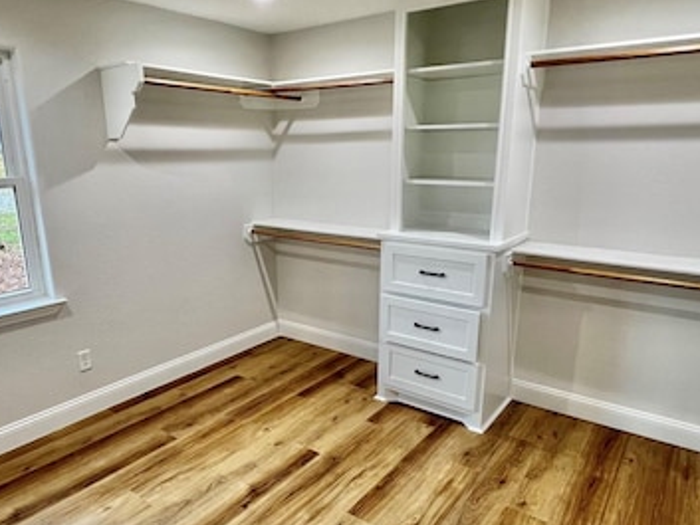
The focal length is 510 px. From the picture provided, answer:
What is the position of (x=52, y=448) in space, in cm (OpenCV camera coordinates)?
(-155, 97, 254)

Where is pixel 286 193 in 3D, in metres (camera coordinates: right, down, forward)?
(-0.50, -0.52, 3.88)

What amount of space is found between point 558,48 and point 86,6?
2.43 metres

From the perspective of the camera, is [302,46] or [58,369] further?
[302,46]

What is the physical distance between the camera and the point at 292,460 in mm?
2506

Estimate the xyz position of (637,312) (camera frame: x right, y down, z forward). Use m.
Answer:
(1.46, 0.26, 2.73)

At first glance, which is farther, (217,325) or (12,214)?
(217,325)

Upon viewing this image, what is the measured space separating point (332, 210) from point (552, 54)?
5.69 ft

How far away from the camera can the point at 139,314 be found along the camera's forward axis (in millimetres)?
3061

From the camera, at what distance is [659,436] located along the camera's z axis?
9.00 ft

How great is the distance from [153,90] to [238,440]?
81.4 inches

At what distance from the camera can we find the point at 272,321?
412cm

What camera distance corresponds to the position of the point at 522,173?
111 inches

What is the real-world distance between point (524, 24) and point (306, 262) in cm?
214

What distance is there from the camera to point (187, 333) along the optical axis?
11.1 feet

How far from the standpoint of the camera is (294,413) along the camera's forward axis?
2959mm

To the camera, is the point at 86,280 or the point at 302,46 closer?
the point at 86,280

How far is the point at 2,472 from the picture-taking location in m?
2.34

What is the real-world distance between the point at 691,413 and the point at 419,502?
1.49 metres

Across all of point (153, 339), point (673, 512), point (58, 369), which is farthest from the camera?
point (153, 339)

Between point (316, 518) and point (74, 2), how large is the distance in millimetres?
2737

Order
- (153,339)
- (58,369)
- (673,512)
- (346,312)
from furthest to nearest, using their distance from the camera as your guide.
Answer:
1. (346,312)
2. (153,339)
3. (58,369)
4. (673,512)

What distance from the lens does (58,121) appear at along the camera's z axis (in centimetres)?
255
